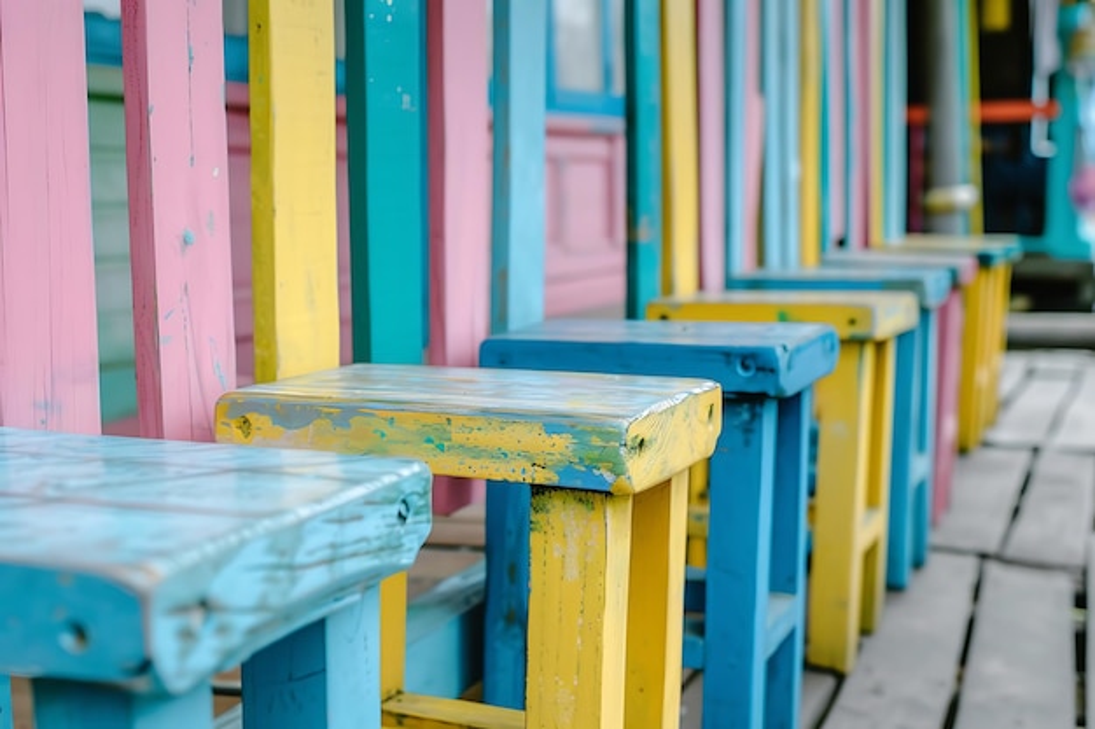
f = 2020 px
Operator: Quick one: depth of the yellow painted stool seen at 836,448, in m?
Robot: 2.26
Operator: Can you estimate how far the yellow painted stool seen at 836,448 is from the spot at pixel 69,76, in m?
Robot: 1.06
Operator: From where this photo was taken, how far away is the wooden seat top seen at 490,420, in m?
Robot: 1.49
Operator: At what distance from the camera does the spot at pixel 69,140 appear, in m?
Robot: 1.52
